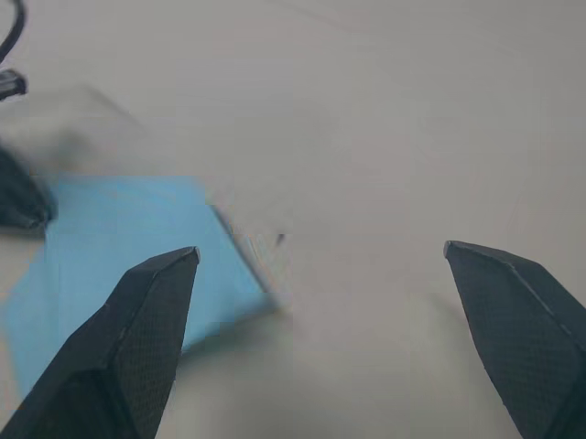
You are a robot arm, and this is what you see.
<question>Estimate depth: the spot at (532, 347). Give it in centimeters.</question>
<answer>About 6.7 centimeters.</answer>
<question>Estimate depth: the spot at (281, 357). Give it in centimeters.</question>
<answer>About 12.3 centimeters.</answer>
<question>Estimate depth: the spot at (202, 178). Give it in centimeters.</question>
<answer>About 19.2 centimeters.</answer>
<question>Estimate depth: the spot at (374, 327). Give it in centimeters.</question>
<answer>About 13.0 centimeters.</answer>
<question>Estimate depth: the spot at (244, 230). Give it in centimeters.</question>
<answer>About 16.6 centimeters.</answer>
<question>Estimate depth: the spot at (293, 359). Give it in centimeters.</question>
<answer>About 12.2 centimeters.</answer>
